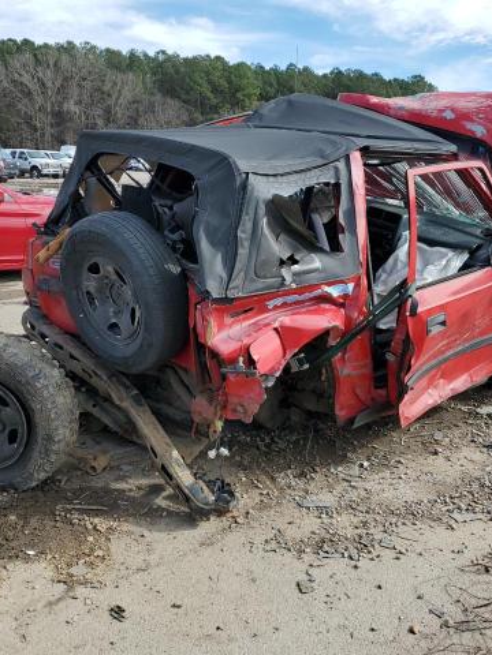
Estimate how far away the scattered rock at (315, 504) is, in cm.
352.9
